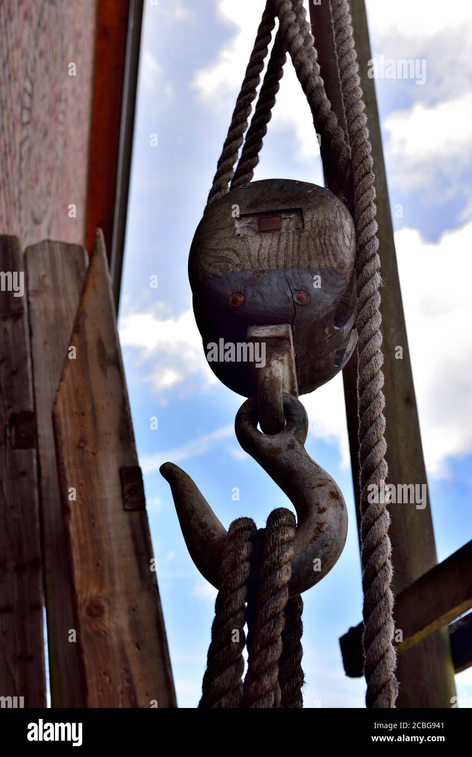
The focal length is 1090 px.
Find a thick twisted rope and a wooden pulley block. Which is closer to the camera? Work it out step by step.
Thick twisted rope: pixel (270, 613), depth ≈ 101.3 cm
Wooden pulley block: pixel (276, 279), depth ≈ 121.6 cm
Comparison: 101.3 < 121.6
Closer: thick twisted rope
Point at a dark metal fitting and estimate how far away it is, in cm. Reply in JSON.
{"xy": [290, 479], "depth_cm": 108.2}
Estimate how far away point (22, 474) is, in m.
1.82
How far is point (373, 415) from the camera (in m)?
1.17
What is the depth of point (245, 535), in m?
1.05
